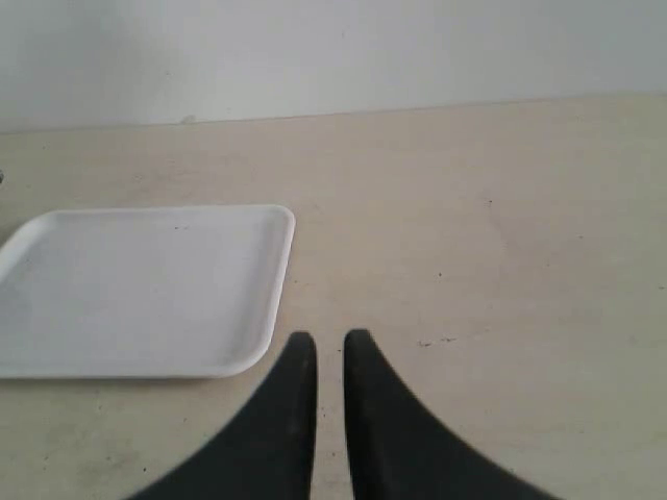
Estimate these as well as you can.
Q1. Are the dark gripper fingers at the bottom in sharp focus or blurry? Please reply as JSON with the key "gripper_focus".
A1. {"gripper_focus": "blurry"}

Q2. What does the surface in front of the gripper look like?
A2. Flat, beige-tan, with small dark marks

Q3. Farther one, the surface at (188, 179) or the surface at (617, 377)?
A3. the surface at (188, 179)

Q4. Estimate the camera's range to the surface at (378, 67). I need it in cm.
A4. 61.2cm

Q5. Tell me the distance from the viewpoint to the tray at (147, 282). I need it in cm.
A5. 41.2cm

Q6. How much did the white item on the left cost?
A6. I can't tell its price from a photo.

